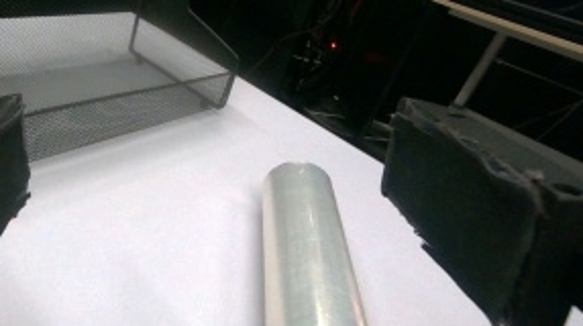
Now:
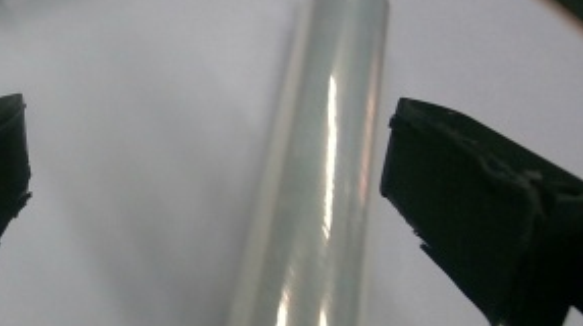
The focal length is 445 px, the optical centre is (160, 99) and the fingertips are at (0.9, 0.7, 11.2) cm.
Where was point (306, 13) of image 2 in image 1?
[269, 187]
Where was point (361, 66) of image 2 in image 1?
[324, 214]
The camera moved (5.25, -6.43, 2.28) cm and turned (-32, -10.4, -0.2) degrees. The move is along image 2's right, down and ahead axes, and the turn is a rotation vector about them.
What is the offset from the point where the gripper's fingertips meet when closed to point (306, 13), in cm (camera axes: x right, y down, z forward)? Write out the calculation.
Match in image 1: (269, 187)
Lens distortion: small
Without the rotation = (269, 187) rotated by (32, 10.4, 0.2) degrees = (370, -73)
Shift in y = -73 - 13 = -86 px
Pixels from centre = -73 - 99 = -172 px
Depth = (focal length · move down - pixels from centre · move ahead) / shift = (445 · (-6.43) - (-172) · 2.28) / (-86) = (-2861.35 - (-392.16)) / (-86) = -2469.19 / (-86) = 28.7 cm
Right of the camera = (x - centre x) · depth / focal length = (306 - 160) · 28.7 / 445 = 9.4 cm
Down from the camera = (y - centre y) · depth / focal length = (13 - 99) · 28.7 / 445 = -5.5 cm
From the fingertips = (right, down, depth) - fingertips = (9.4, -5.5, 28.7) - (0.9, 0.7, 11.2) = (8.5, -6.2, 17.5) cm
If I closed now, would that point be between the fingertips? no
